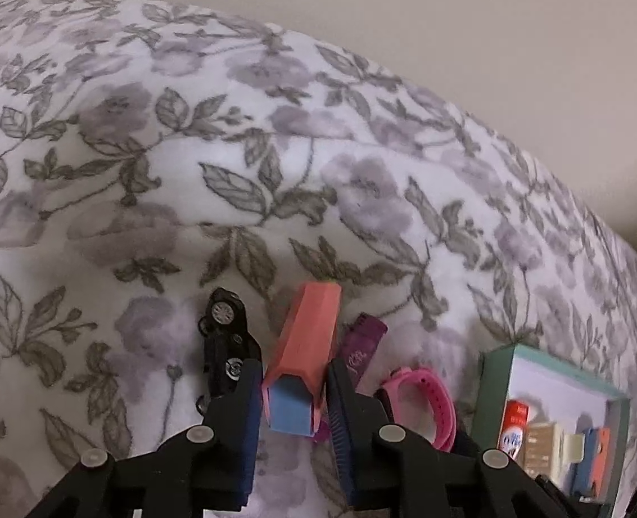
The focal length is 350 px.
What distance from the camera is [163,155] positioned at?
215 mm

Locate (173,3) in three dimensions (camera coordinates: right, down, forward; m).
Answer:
(-0.162, -0.310, 0.301)

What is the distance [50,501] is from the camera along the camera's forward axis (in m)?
0.042

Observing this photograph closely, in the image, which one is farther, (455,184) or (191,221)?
(455,184)

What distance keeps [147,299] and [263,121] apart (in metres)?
0.160

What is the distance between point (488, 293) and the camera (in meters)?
0.253

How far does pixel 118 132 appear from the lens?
0.214 m

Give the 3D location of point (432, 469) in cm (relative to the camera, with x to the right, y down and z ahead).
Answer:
(2.6, 4.6, 6.3)

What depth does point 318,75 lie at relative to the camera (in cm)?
29.5

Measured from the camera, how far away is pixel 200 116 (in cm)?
23.9

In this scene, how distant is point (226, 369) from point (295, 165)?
0.147 metres

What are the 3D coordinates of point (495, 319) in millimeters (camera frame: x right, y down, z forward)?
(141, 46, 246)

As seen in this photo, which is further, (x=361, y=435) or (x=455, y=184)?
(x=455, y=184)

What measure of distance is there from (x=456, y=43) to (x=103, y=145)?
34.7cm

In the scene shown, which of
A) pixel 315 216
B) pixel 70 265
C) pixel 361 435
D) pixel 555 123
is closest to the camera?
pixel 361 435

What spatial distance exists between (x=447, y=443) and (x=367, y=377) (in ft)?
0.213

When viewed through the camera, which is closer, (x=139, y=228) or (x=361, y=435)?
(x=361, y=435)

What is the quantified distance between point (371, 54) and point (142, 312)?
33.9 cm

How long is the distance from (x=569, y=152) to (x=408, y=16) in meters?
0.260

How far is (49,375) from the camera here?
141 millimetres

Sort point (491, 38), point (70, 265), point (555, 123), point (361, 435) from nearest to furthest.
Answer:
point (361, 435)
point (70, 265)
point (491, 38)
point (555, 123)

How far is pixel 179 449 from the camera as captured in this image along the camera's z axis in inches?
2.66

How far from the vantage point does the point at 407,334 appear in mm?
217
